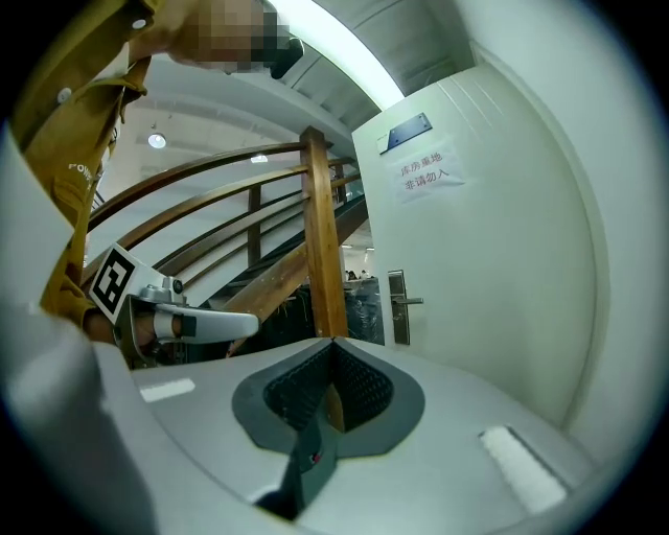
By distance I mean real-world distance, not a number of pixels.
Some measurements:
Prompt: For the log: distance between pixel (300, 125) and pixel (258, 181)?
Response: Somewhere around 74.0 centimeters.

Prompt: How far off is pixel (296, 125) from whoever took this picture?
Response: Maybe 101.7 centimeters.

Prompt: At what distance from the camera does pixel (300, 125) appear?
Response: It's roughly 102.3 centimeters from the lens.

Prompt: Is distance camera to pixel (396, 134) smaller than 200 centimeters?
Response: Yes.

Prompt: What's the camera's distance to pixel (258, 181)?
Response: It's about 74.8 centimeters away.

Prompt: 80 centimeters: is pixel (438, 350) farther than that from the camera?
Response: No.

